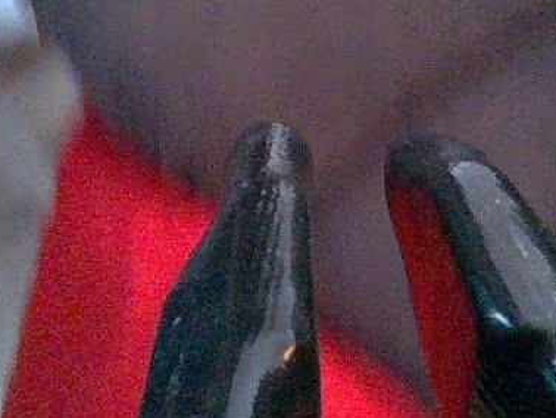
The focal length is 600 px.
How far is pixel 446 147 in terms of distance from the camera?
0.081m

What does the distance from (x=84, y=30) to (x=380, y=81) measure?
0.595ft

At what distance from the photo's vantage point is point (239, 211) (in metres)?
0.070

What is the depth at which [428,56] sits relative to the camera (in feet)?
1.224

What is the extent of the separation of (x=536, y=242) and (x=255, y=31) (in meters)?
0.286

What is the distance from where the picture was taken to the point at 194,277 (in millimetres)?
66

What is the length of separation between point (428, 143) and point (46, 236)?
39.4cm

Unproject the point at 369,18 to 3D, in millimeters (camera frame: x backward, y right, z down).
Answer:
(-351, 56, -116)

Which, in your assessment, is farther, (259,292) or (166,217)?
(166,217)

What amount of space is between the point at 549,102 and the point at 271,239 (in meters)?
0.388

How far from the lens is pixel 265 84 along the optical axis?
33.0 centimetres

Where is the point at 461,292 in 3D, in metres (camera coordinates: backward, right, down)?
(-0.064, 0.020, 0.009)

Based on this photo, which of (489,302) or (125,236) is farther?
(125,236)

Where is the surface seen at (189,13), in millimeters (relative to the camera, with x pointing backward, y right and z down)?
(-325, -50, -109)

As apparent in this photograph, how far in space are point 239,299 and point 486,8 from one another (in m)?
0.386

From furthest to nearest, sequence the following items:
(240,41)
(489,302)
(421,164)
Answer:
(240,41), (421,164), (489,302)

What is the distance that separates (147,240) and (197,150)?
0.222 ft

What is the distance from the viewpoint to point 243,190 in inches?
2.92

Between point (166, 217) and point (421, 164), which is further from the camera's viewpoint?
point (166, 217)

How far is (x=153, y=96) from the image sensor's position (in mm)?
334

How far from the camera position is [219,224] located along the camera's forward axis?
0.231 ft

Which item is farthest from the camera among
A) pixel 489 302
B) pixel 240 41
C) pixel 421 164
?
pixel 240 41

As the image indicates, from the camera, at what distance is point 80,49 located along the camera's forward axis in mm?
358
